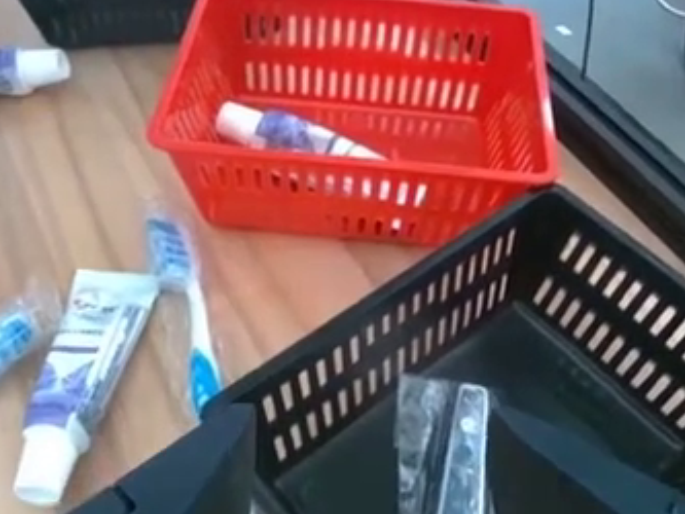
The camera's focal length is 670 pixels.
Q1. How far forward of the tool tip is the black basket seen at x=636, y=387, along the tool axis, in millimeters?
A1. Approximately 126 millimeters

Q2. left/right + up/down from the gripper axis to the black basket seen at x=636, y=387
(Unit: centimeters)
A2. 10.6 centimeters to the right, 5.6 centimeters down

